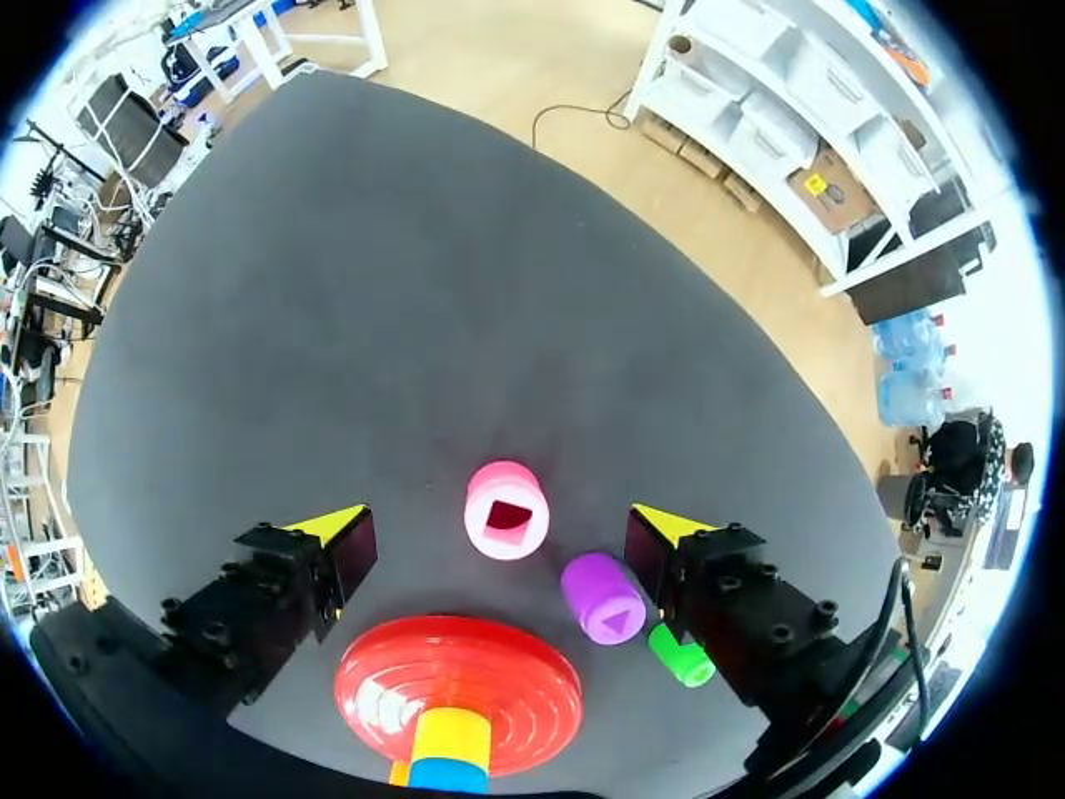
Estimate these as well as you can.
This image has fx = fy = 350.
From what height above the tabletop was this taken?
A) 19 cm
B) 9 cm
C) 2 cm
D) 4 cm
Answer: A
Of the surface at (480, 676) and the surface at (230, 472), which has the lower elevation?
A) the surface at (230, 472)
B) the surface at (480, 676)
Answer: A
